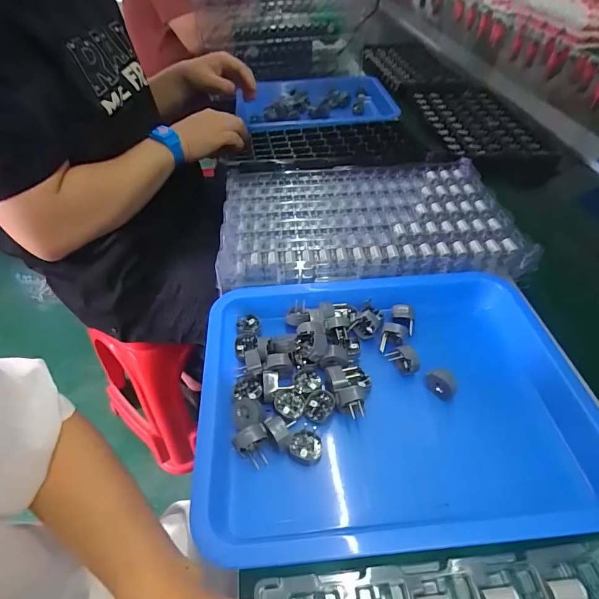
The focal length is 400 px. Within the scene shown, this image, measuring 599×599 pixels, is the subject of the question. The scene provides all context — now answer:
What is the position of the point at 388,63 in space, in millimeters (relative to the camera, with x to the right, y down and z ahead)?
(251, -662, 1113)

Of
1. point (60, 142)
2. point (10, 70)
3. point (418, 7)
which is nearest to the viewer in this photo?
point (10, 70)

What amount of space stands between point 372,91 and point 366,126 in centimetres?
22.8

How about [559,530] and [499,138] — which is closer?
[559,530]

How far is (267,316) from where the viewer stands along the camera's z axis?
0.444 m

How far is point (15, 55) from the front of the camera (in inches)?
16.47

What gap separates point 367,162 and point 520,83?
1.203m

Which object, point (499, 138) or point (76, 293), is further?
point (499, 138)

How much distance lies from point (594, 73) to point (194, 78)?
1122mm

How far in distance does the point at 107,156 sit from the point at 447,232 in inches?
18.65

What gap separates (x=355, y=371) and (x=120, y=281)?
425 millimetres

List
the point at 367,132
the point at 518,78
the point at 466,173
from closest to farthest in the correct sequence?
the point at 466,173, the point at 367,132, the point at 518,78

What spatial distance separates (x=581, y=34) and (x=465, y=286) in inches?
53.72

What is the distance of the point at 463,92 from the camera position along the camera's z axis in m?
0.938

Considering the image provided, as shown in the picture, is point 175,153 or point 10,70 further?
point 175,153

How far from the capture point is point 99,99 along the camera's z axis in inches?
21.46

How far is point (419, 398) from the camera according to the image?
39.1 centimetres

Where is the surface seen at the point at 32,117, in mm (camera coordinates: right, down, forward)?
(-309, -211, 459)

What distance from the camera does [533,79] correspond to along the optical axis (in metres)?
1.365

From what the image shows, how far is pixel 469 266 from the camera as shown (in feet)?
1.519

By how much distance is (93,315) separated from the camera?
661 millimetres

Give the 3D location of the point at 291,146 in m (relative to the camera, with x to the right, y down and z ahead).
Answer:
(-0.014, -0.266, 0.688)

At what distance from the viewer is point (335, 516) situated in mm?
302
